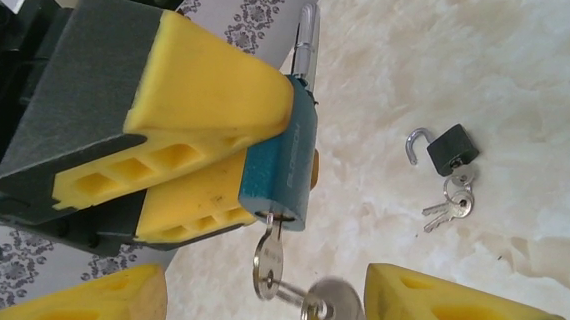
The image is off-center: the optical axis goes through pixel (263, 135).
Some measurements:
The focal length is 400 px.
Input: Identify the key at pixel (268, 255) and give its position relative to the camera as x, y, z in metres, using the axes x right, y up, z backward.
Output: (0.001, -0.032, -0.105)
Input: I'm trying to figure out where the small black padlock is compared to the tips of the gripper fingers. Can you give me x, y, z in metres? The axes follow the camera: x right, y up, z backward.
Output: (0.138, 0.024, -0.193)
